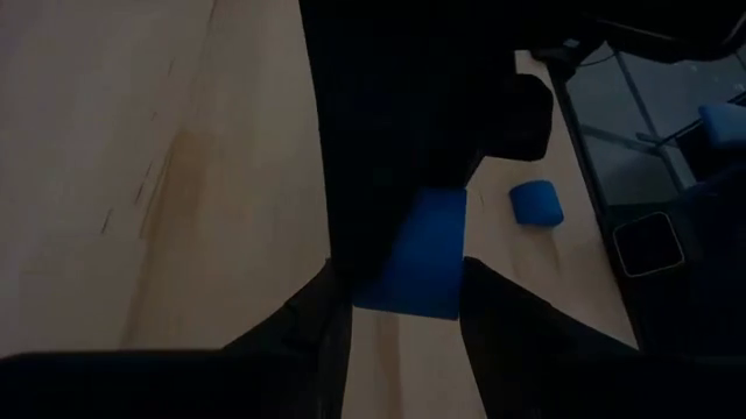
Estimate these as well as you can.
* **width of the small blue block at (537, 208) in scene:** 0.033 m.
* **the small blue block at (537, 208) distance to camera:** 0.279 m.
